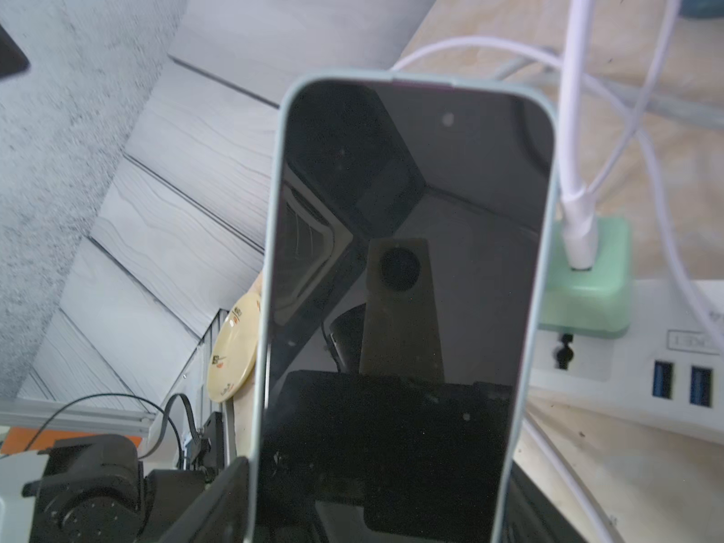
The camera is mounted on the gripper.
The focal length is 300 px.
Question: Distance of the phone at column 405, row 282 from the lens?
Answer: roughly 7.2 centimetres

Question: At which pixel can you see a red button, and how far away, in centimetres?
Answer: No red button in view, so I can't say.

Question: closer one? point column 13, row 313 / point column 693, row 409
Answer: point column 693, row 409

